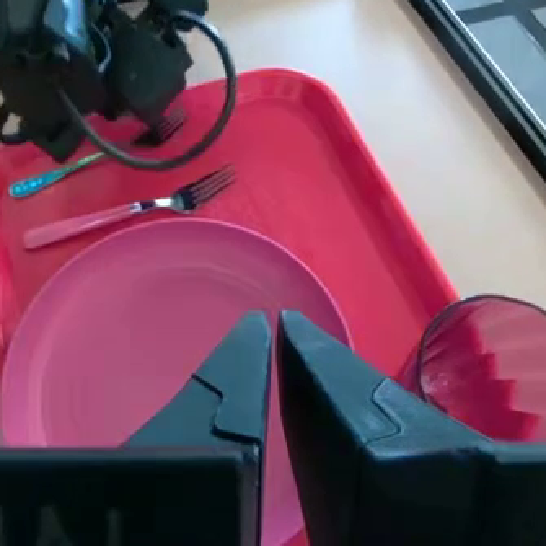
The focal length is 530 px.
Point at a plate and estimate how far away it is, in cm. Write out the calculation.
Position in the image: (131, 315)
Opposite edges: (1, 389), (297, 261)
Size in pixels = sqrt((297 - 1)**2 + (389 - 261)**2) = 322 px
True size ~ 23.7 cm
Distance from the camera = focal length * true size / size in pixels = 530 * 23.7 / 322 = 39.0 cm
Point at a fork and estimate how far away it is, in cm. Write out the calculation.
Position in the image: (207, 186)
Opposite edges: (27, 247), (231, 181)
Size in pixels = sqrt((231 - 27)**2 + (247 - 181)**2) = 214 px
True size ~ 19.1 cm
Distance from the camera = focal length * true size / size in pixels = 530 * 19.1 / 214 = 47.3 cm
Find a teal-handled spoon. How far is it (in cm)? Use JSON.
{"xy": [33, 184], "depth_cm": 49.2}
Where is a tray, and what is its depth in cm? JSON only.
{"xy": [312, 198], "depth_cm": 48.7}
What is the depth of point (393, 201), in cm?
46.4
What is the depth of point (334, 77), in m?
0.560
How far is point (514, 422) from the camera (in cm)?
28.5
